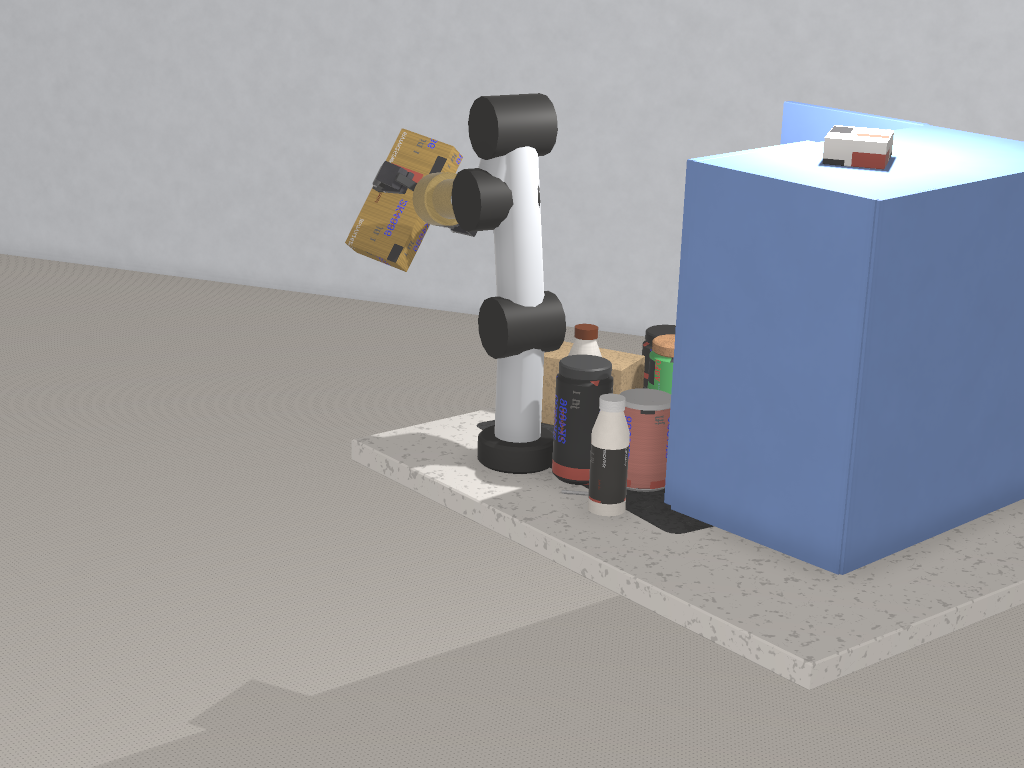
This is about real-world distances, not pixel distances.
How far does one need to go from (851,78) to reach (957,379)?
283.0cm

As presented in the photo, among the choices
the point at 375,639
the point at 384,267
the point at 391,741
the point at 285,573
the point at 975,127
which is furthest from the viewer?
the point at 384,267

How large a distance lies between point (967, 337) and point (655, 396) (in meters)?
0.379

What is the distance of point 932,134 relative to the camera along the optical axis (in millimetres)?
2247

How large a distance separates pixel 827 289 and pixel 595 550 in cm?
38.6

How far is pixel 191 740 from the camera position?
2855mm

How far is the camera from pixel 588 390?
7.106 feet

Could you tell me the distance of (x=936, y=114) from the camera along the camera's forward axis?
184.56 inches

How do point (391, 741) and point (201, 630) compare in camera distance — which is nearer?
point (391, 741)

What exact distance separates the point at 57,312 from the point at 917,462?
357.2cm

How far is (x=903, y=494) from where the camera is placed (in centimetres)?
202.4

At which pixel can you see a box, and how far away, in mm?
(394, 213), 2445 mm

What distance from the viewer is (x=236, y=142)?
17.609 feet

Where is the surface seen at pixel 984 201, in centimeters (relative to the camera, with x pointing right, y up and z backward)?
(51.8, 20.0, -198.9)

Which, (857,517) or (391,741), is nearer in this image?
(857,517)

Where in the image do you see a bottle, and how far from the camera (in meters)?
[609, 458], 2.094 meters

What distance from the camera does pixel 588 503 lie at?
2.131 m

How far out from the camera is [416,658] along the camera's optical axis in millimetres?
3155

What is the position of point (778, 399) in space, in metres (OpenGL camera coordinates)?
(0.293, -0.017, -1.993)
